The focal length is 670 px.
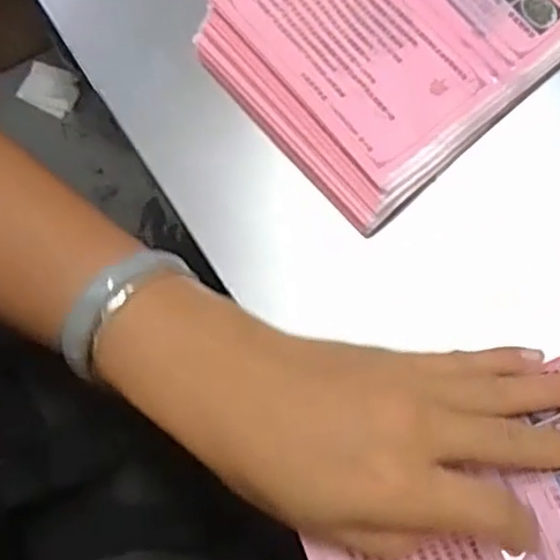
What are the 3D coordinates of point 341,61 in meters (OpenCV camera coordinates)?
(0.030, -0.099, 0.303)

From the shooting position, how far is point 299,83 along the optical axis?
30.0 cm

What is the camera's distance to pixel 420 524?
0.23m

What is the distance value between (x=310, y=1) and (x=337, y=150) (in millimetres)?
75

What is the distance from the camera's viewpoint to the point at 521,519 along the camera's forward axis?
0.24 m

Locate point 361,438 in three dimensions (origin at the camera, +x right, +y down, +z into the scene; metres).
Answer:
(0.030, 0.056, 0.232)

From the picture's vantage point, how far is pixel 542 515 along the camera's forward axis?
260 millimetres

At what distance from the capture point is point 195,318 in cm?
26.4

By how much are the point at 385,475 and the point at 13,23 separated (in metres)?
1.09

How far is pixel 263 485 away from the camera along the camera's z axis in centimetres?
24.2

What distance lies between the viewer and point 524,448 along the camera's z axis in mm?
246

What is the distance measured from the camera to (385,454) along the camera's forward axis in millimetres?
229

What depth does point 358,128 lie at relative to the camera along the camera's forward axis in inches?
11.55

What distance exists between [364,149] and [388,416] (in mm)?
119

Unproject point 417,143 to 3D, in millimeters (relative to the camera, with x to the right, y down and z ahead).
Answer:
(62, -60, 287)

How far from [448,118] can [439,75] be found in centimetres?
2.1
